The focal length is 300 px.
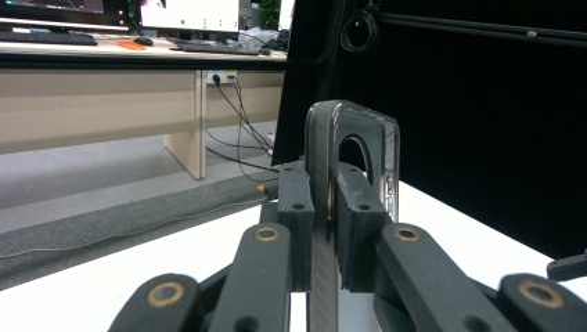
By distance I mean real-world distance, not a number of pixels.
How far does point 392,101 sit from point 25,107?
1.478 metres

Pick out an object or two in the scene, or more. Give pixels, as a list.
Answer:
- dark case (356, 154)

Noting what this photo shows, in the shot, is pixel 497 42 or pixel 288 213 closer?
pixel 288 213

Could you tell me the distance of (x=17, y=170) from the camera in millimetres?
1633

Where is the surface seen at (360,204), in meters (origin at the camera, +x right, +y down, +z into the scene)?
(0.018, 0.010, 0.080)

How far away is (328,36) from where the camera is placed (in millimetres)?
1384

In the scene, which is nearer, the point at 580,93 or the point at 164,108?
the point at 580,93

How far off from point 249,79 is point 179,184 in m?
0.726

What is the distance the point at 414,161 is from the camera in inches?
48.55

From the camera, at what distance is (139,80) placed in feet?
4.479

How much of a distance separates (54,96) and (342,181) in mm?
1512

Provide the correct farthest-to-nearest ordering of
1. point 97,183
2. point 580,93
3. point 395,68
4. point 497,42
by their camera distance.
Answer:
point 97,183, point 395,68, point 497,42, point 580,93

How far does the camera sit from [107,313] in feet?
1.078

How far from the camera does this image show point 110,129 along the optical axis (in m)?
1.392

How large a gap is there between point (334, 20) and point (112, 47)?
963 mm

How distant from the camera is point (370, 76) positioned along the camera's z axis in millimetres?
1317

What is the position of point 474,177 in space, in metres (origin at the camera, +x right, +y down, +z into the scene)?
(0.657, 0.044, 1.072)

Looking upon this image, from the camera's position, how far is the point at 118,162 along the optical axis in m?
1.851
